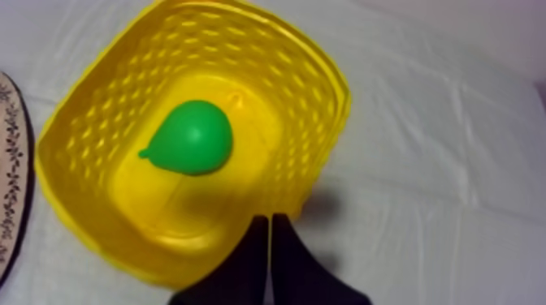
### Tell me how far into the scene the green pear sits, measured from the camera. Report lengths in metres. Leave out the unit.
0.256

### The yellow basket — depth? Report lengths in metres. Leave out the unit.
0.215

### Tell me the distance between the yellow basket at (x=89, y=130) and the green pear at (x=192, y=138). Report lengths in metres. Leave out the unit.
0.087

